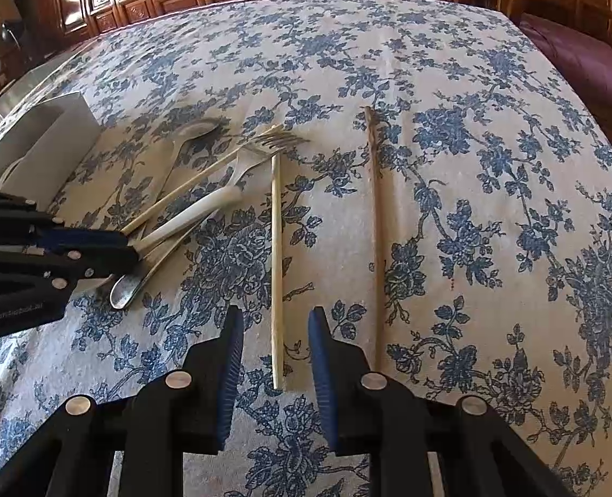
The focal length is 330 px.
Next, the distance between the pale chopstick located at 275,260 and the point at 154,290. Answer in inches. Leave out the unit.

2.9

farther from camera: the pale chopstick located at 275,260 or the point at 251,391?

pale chopstick located at 275,260

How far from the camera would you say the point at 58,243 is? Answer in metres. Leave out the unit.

0.141

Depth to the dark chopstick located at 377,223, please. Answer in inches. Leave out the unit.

7.5

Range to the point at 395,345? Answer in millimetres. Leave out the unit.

150

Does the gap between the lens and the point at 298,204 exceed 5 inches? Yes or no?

yes

